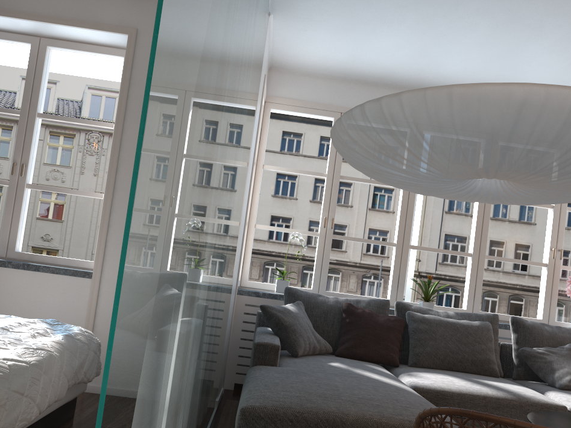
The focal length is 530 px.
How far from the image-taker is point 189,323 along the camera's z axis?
1.67m

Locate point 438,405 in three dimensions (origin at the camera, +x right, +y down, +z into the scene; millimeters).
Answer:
(897, 1127, 3052)

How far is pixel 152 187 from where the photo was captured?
38.1 inches

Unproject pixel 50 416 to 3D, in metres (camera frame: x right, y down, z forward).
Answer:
(-1.17, 1.01, 2.59)

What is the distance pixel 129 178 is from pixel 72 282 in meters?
0.81

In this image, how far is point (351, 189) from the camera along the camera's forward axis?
198 ft

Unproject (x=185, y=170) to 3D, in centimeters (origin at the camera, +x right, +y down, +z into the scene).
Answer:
(-24, -10, 128)

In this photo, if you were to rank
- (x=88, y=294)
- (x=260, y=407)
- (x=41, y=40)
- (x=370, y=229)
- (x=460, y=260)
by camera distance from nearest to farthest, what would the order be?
(x=260, y=407) → (x=88, y=294) → (x=41, y=40) → (x=460, y=260) → (x=370, y=229)

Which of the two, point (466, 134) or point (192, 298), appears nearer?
point (192, 298)

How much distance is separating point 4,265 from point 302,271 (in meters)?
57.2

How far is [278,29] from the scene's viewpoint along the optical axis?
13.6 feet

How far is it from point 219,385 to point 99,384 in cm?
82

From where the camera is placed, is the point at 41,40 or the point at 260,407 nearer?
the point at 260,407

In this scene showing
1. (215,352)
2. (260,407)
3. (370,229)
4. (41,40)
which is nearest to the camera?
(260,407)

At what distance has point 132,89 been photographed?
381 centimetres

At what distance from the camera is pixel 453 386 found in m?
3.15

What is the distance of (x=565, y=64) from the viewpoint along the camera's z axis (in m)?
4.05

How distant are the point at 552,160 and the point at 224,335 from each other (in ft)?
7.56

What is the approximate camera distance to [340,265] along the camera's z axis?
194ft

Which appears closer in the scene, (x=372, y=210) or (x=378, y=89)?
(x=378, y=89)

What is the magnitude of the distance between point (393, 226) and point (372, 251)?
3.42 metres

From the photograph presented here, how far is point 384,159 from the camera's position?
7.41 ft

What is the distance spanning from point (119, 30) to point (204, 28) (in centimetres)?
285
